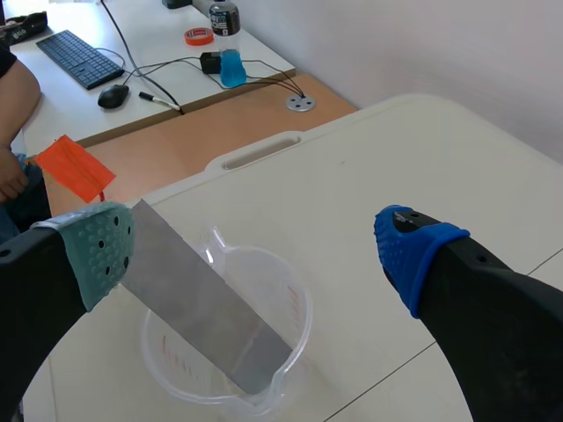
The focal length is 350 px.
- Would tapping the mouse from the right move it closer to the middle of the image? Answer in JSON.
- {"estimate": "no"}
- If a cloth is pulled across the picture starting from the right edge, which gets covered first: the blue solution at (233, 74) or the mouse? Answer in JSON.
- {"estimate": "the blue solution"}
